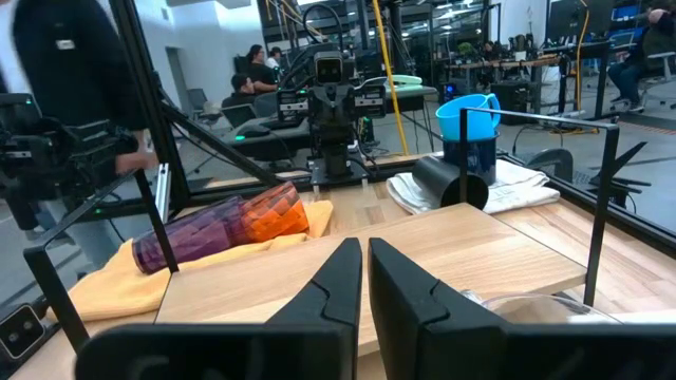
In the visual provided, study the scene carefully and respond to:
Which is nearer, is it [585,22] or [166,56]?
[585,22]

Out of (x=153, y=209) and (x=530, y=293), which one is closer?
(x=530, y=293)

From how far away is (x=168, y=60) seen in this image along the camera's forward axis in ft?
14.69

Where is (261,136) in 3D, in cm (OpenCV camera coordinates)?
(-25.0, -18.8, 116.7)

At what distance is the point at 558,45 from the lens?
12.284 ft

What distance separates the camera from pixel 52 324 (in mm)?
403

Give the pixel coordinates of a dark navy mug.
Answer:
[472,155]

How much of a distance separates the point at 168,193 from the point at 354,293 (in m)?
0.76

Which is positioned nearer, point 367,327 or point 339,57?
point 367,327

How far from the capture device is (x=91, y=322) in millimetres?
404

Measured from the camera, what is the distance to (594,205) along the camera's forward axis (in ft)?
1.62

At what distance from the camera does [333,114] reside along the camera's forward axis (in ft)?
2.27

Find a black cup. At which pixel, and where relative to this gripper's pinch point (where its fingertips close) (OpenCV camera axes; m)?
(450, 181), offset (0.161, -0.035, 0.399)

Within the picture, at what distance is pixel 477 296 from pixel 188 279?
0.32 meters

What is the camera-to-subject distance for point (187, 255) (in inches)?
18.65

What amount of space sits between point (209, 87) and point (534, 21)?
159.31 inches

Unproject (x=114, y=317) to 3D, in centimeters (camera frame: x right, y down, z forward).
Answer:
(-26.3, 15.0, 40.6)

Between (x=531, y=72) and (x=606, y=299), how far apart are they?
4117 mm

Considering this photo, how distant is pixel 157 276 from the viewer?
447 mm
